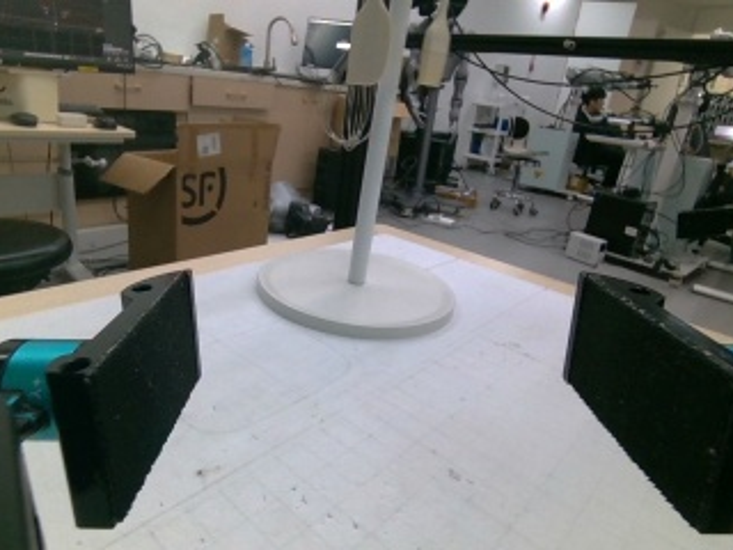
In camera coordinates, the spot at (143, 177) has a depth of five feet.
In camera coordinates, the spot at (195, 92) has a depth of nine feet.
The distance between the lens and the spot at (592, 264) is ten feet.
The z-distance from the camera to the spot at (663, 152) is eleven feet.
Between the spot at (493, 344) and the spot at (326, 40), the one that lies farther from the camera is the spot at (326, 40).
